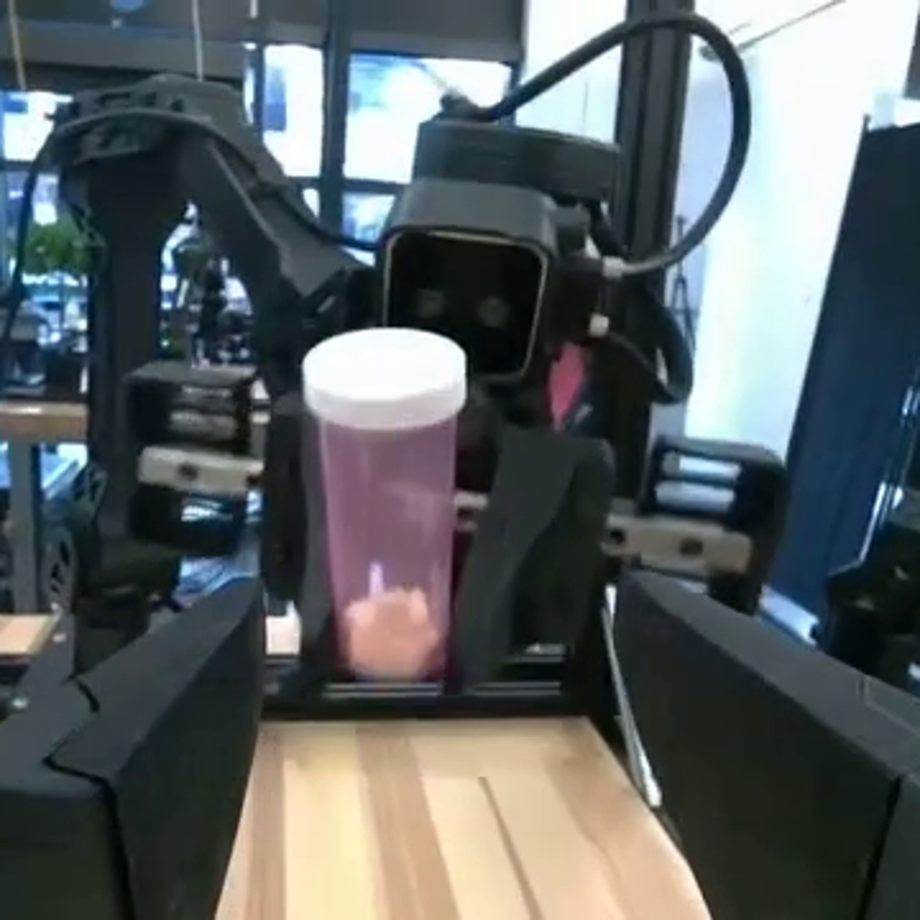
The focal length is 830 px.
**Set the gripper width for the white cap: how wide is it?
Options: 26 mm | 43 mm**
26 mm

